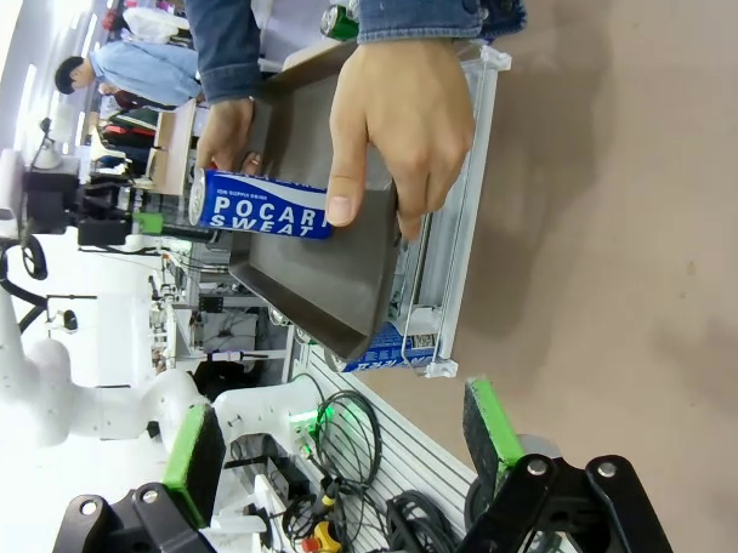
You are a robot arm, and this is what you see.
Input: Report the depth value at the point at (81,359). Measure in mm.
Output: 2338mm from the camera.
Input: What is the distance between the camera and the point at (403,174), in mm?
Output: Roughly 293mm from the viewpoint.
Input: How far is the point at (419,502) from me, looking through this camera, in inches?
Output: Its depth is about 29.2in.
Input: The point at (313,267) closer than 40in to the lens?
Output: Yep.
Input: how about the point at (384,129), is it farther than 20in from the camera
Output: Nope.
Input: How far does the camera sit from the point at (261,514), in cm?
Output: It's roughly 120.3cm from the lens.
